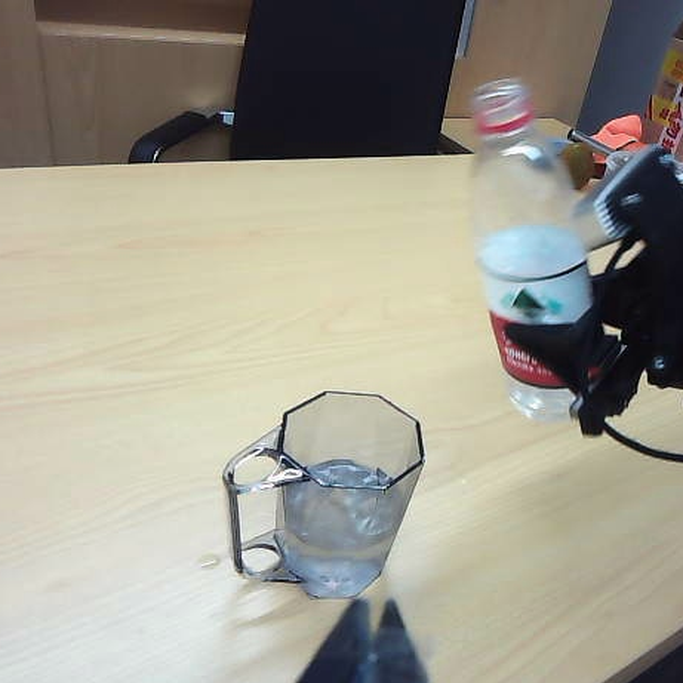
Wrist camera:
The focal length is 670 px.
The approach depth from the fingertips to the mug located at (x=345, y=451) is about 265 mm.
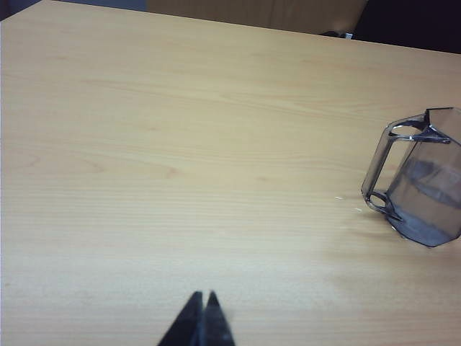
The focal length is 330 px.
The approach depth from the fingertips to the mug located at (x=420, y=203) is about 164 mm.
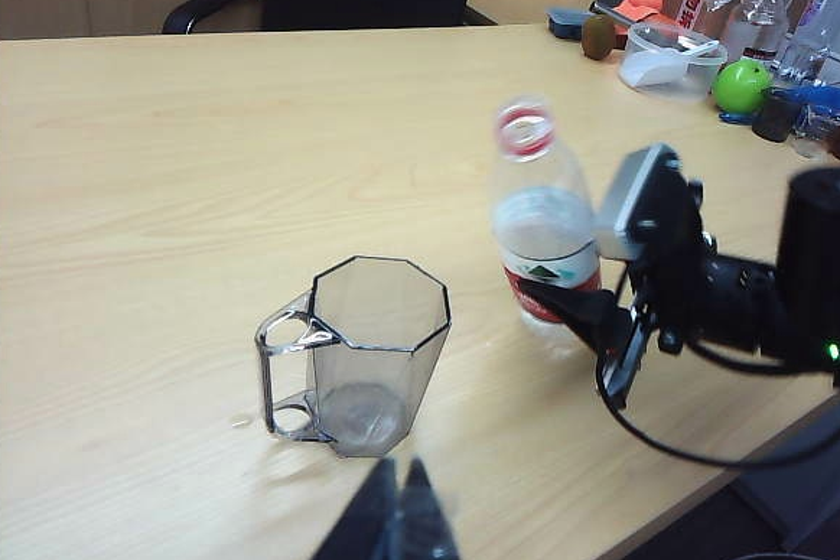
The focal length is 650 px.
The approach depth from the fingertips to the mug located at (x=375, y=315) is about 261 mm.
